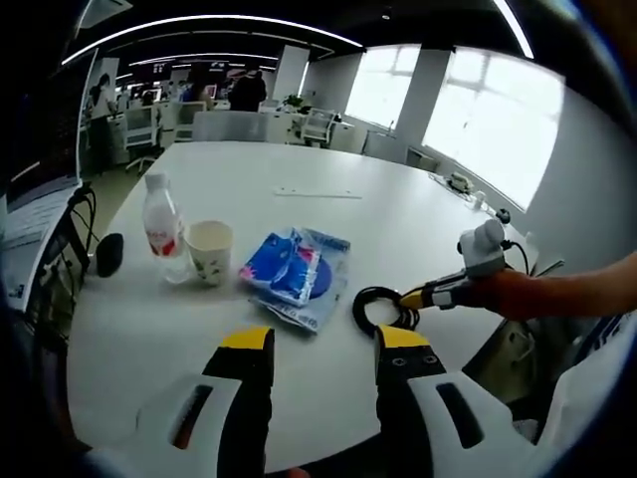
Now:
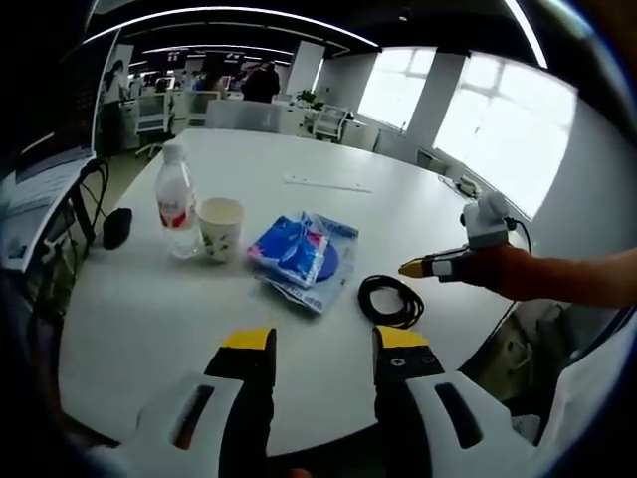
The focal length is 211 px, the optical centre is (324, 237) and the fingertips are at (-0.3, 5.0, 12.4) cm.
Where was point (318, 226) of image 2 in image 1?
[309, 241]
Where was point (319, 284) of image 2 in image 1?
[313, 301]
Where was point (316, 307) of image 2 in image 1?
[311, 325]
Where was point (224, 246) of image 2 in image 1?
[215, 270]
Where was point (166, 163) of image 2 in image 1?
[150, 192]
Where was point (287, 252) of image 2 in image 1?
[278, 272]
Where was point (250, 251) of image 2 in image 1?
[242, 273]
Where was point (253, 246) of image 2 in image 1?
[245, 267]
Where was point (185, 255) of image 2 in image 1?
[178, 280]
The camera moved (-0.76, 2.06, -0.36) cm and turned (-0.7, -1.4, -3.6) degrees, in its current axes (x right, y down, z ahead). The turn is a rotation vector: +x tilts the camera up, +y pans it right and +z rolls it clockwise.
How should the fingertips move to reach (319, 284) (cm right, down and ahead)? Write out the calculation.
Match in image 1: (313, 301)
Lens distortion: too large to triangulate
Depth ≈ 31.0 cm
Right of the camera ≈ -0.7 cm
Down from the camera ≈ 7.1 cm
Offset = (right, down, depth) - fingertips = (-0.7, 7.1, 31.0) - (-0.3, 5.0, 12.4) = (-0.4, 2.1, 18.6) cm
Between the fingers? no
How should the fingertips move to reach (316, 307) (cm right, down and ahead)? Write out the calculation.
Match in image 1: (311, 325)
Lens distortion: too large to triangulate
Depth ≈ 26.3 cm
Right of the camera ≈ -1.1 cm
Down from the camera ≈ 9.1 cm
Offset = (right, down, depth) - fingertips = (-1.1, 9.1, 26.3) - (-0.3, 5.0, 12.4) = (-0.8, 4.1, 13.9) cm
Between the fingers? no
